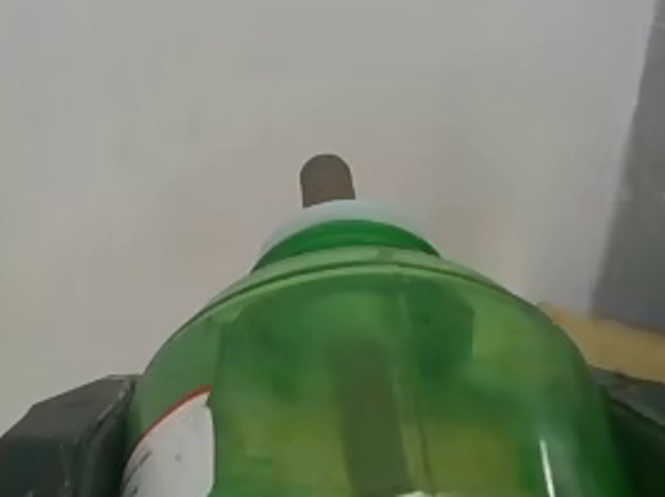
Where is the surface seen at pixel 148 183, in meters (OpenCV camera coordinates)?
(-0.059, -0.021, 0.316)

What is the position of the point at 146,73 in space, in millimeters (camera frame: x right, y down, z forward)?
(-57, -53, 302)

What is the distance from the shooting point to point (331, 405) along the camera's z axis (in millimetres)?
72

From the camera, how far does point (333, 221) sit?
10.8 centimetres

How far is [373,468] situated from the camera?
6.7 cm

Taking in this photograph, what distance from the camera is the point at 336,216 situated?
10.9 cm

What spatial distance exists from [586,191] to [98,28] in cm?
47.2

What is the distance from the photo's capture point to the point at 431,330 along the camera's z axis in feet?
0.258

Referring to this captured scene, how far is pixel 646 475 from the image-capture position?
3.08 inches

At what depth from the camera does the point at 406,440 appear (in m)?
0.069

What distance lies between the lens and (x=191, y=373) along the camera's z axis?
0.079 metres

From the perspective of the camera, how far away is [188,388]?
0.078 m

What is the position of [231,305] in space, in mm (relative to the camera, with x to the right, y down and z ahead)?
(-9, 5, 84)
